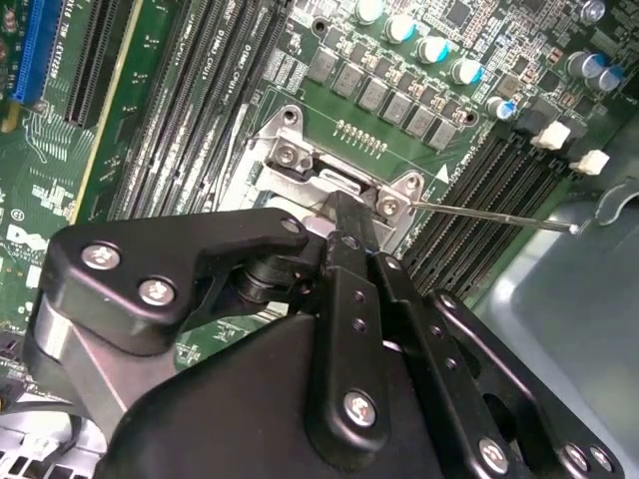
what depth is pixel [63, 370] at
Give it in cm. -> 7.0 cm
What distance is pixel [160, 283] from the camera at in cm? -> 6.9 cm
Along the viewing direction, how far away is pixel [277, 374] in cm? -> 6.9 cm
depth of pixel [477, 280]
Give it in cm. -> 18.6 cm
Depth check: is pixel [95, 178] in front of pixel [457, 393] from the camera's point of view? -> no
